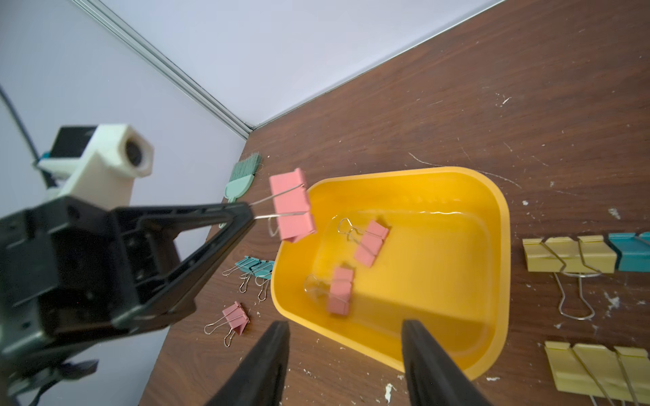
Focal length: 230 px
Give the along-axis distance from the fingertip plane to the pink clip at (296,226).
=> 0.094 m forward.
left/right distance from the fingertips to the pink clip at (296,226)
=> My estimate is 0.031 m to the left.
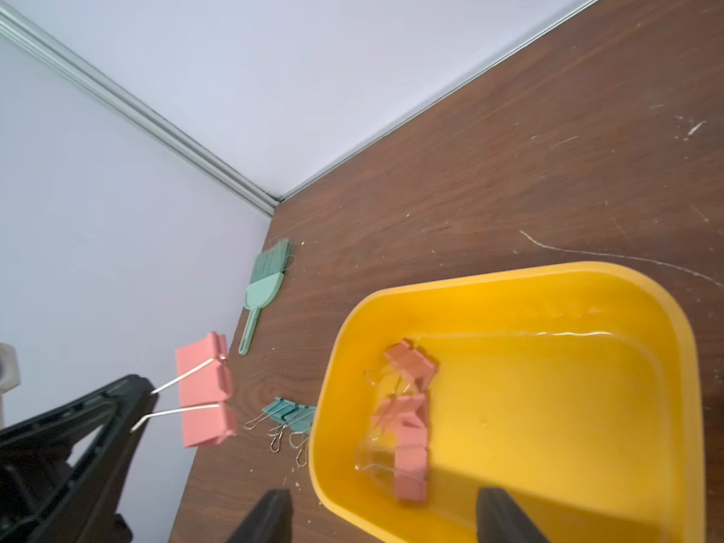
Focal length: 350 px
Give the along-axis distance from the fingertip plane to the pink clip at (416,368).
=> 0.199 m forward.
left/right distance from the fingertips to the pink clip at (416,368)
=> My estimate is 0.044 m to the right.
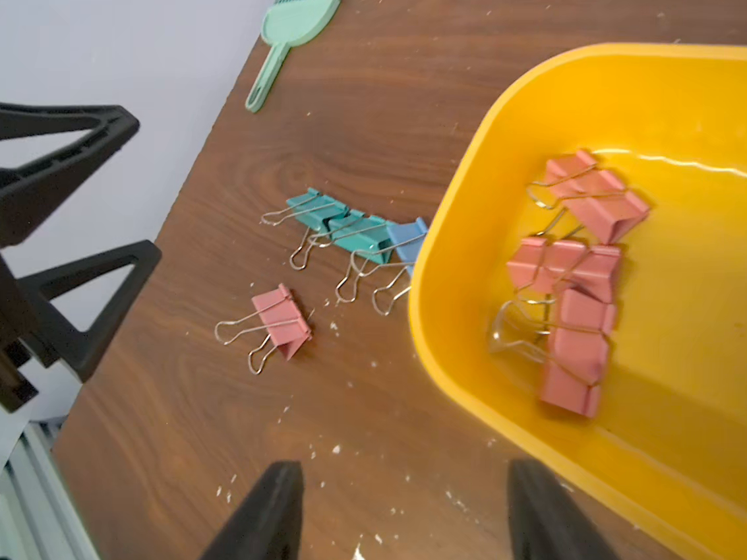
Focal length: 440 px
Give the along-axis distance from the fingertip plane to the pink clip at (565,392).
=> 0.095 m forward.
left/right distance from the fingertips to the pink clip at (565,392)
=> My estimate is 0.085 m to the right.
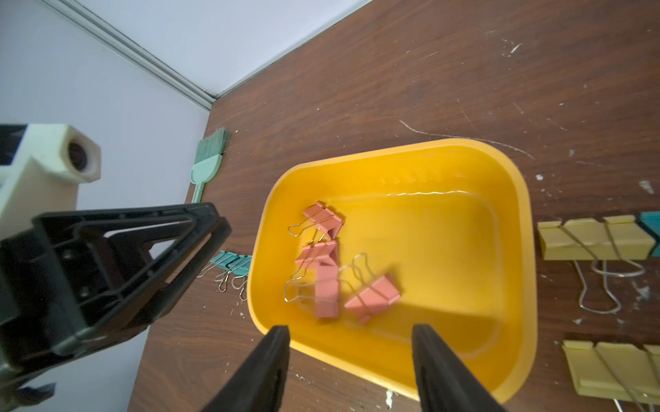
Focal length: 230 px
Give the along-axis distance from the fingertip plane to the pink clip at (379,294).
=> 0.103 m forward.
left/right distance from the fingertips to the pink clip at (379,294)
=> My estimate is 0.038 m to the right.
